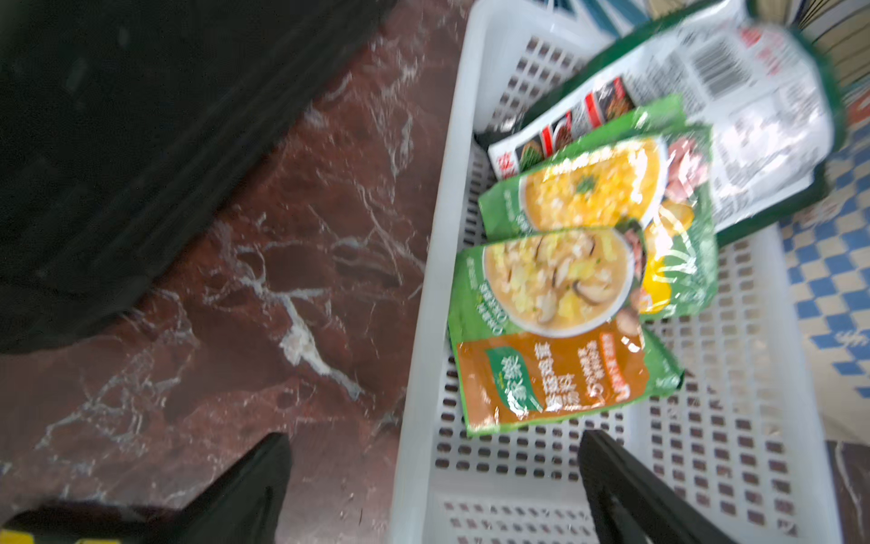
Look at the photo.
The lateral move that lines the hand up with the barcode is 19.5 cm right.
The lateral move that lines the hand up with the green packet located at (557, 354) is 8.6 cm right.
In gripper coordinates, the vertical delta from the gripper's pointing axis to the barcode is 10.8 cm up.
For the fingertips to be even with the green packet located at (557, 354), the arm must advance 10.2 cm.
